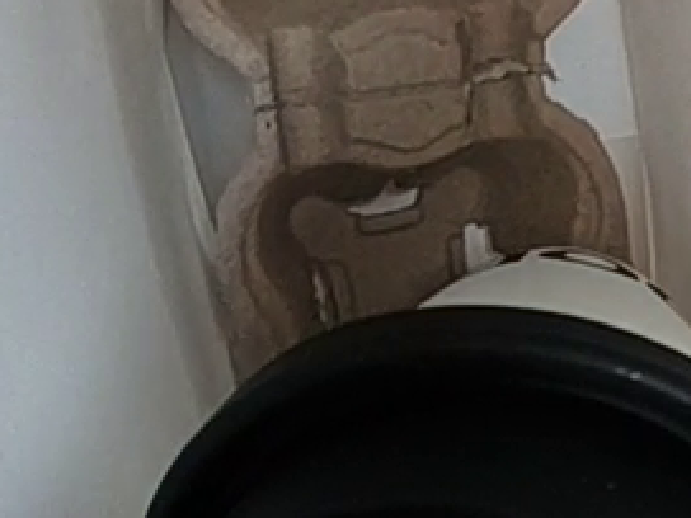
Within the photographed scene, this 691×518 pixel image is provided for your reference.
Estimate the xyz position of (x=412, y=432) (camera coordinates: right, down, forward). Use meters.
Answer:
(0.006, 0.015, 0.075)

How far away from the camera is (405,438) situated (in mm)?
75

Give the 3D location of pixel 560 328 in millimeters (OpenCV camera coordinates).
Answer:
(19, 6, 76)

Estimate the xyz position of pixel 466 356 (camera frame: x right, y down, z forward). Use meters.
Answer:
(0.011, 0.009, 0.077)

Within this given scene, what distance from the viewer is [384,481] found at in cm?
7.0

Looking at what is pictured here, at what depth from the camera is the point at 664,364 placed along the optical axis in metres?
0.073

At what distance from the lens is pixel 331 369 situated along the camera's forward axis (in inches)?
3.18

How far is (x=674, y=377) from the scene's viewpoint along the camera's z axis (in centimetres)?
7.2

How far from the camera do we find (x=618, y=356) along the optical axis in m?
0.073

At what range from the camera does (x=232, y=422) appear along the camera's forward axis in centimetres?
8.4

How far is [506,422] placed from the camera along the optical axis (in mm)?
75

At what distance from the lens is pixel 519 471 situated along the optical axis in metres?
0.069
